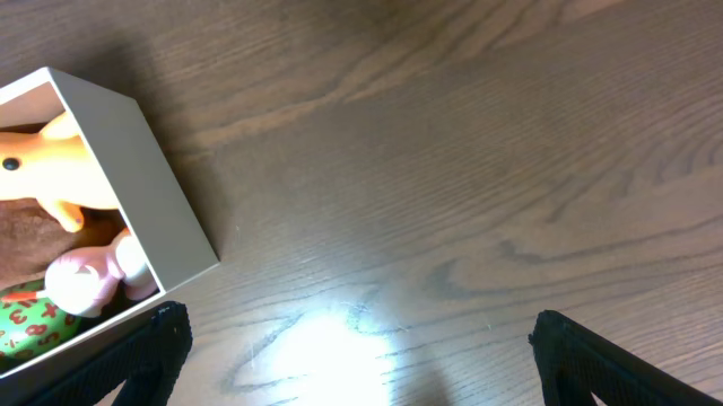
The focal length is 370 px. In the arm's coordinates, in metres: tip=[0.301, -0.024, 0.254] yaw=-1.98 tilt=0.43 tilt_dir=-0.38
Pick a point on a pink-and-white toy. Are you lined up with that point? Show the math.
Pink-and-white toy: pixel (86, 274)
Where the gripper would land: (363, 238)
Offset right in the image ≈ -0.220 m
Offset up in the image ≈ -0.025 m
Image right, in the arm's axes = (cos(yaw), sin(yaw)) = (cos(-1.98), sin(-1.98)) = (-0.398, -0.917)
Image up, in the arm's axes = (-sin(yaw), cos(yaw)) = (0.917, -0.398)
Move = offset right × image right + offset up × image up = -0.220 × (-0.398, -0.917) + (-0.025) × (0.917, -0.398) = (0.065, 0.212) m
Target = tip + move = (0.301, -0.024) + (0.065, 0.212) = (0.366, 0.188) m
Distance to move = √(0.065² + 0.212²) = 0.222 m
Lined up (within 0.02 m)? 0.222 ≥ 0.02, so no
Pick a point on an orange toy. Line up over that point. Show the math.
Orange toy: pixel (51, 173)
Where the gripper would land: (363, 238)
Offset right in the image ≈ -0.253 m
Offset up in the image ≈ 0.057 m
Image right, in the arm's axes = (cos(yaw), sin(yaw)) = (cos(-1.98), sin(-1.98)) = (-0.398, -0.917)
Image up, in the arm's axes = (-sin(yaw), cos(yaw)) = (0.917, -0.398)
Move = offset right × image right + offset up × image up = -0.253 × (-0.398, -0.917) + 0.057 × (0.917, -0.398) = (0.153, 0.209) m
Target = tip + move = (0.301, -0.024) + (0.153, 0.209) = (0.454, 0.185) m
Distance to move = √(0.153² + 0.209²) = 0.259 m
Lined up to begin with (within 0.02 m)? 0.259 ≥ 0.02, so no
